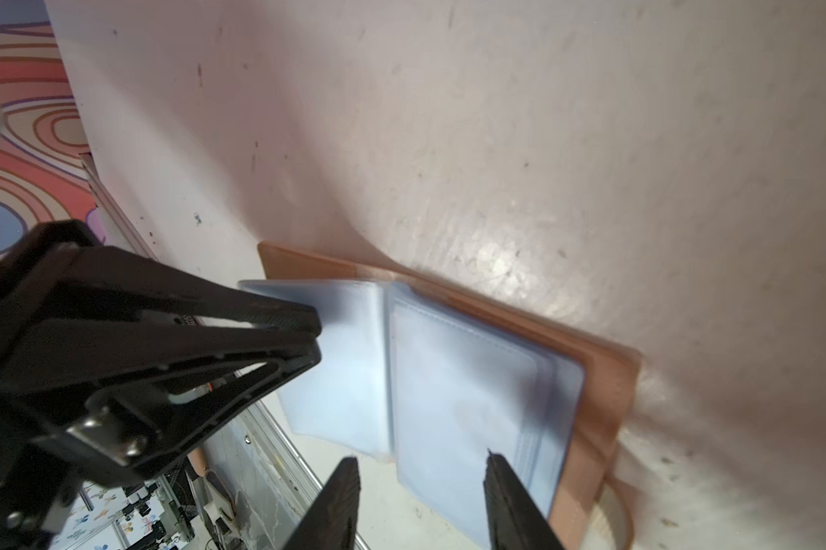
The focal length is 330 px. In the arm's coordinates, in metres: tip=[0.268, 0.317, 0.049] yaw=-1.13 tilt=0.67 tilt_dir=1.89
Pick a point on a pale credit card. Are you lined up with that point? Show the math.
Pale credit card: pixel (462, 395)
Going straight down, the gripper lands at: (486, 405)
Offset right in the picture ≈ -0.010 m
Offset up in the picture ≈ -0.001 m
Picture right, in the arm's axes = (cos(yaw), sin(yaw)) = (cos(-1.13), sin(-1.13)) = (0.427, -0.904)
Picture up, in the arm's axes = (-sin(yaw), cos(yaw)) = (0.904, 0.427)
Move = offset right × picture right + offset up × picture up = -0.010 × (0.427, -0.904) + (-0.001) × (0.904, 0.427) = (-0.005, 0.009) m
New position = tip + move = (0.268, 0.317) + (-0.005, 0.009) = (0.263, 0.326) m
Distance to move = √((-0.005)² + 0.009²) = 0.010 m
Lined up (within 0.02 m)? 0.010 < 0.02, so yes
